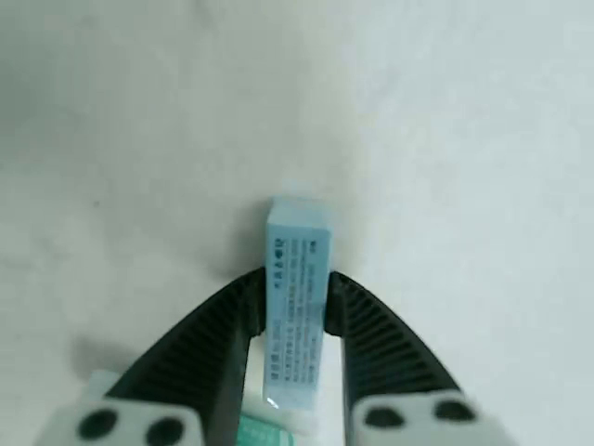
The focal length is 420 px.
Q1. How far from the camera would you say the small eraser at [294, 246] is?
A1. 12.0 cm

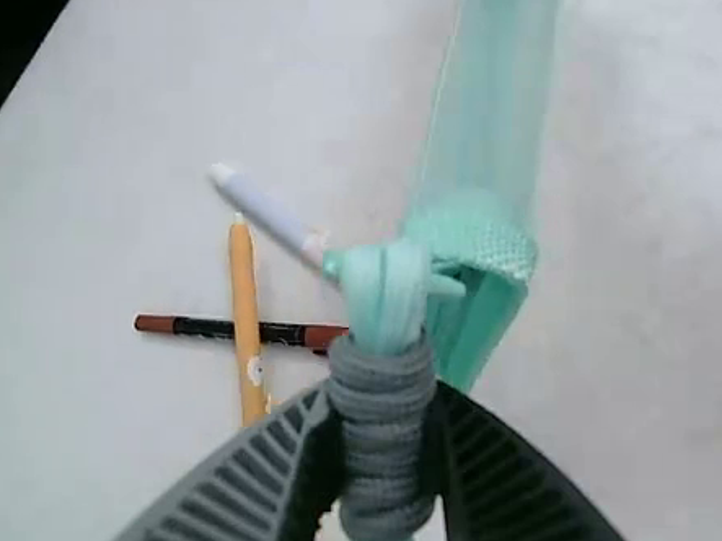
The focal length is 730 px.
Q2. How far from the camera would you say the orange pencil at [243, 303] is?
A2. 35.1 cm

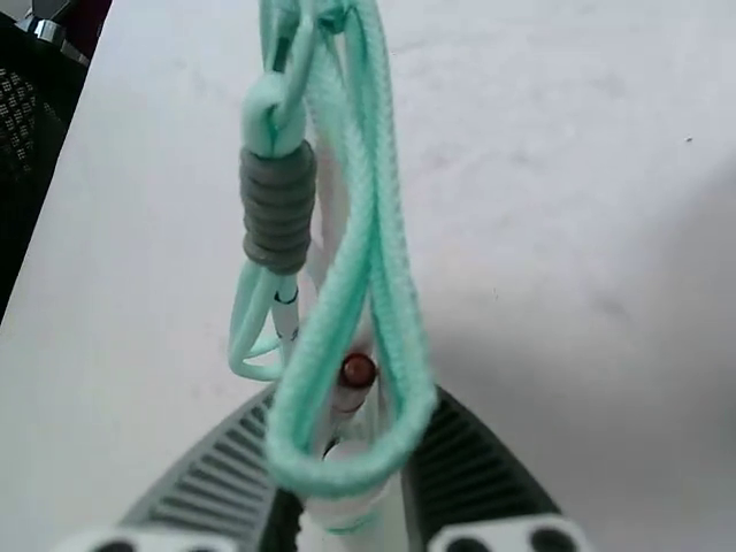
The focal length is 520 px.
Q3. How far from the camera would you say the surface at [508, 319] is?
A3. 22.8 cm

